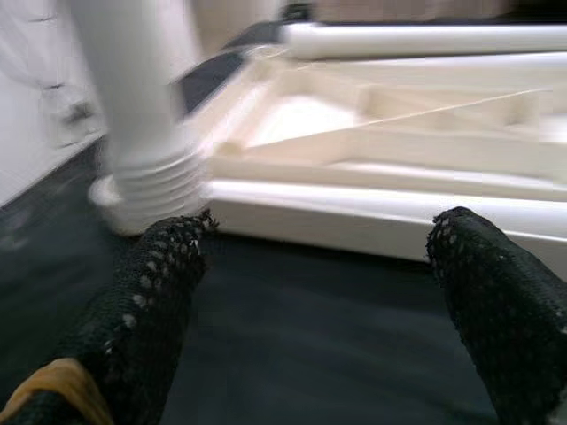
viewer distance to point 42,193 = 0.315 m
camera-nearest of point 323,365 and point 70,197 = point 323,365
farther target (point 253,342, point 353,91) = point 353,91
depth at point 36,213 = 0.291 m
